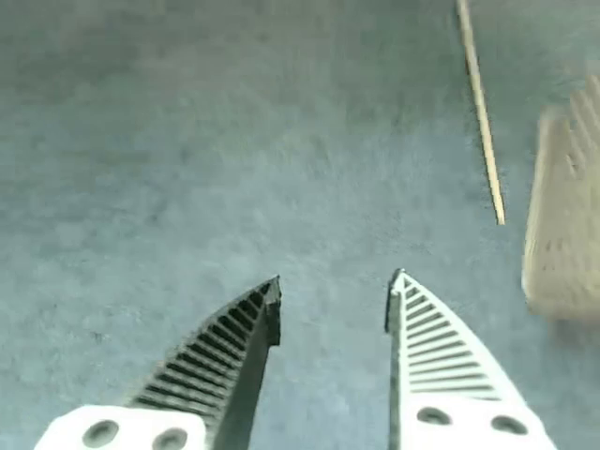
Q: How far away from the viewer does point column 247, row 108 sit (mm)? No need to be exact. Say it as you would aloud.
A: Three hundred fifty-two millimetres.
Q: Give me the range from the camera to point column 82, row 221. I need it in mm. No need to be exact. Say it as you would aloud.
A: Three hundred seventy-eight millimetres.
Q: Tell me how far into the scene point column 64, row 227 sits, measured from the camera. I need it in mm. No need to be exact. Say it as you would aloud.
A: Three hundred eighty-one millimetres.
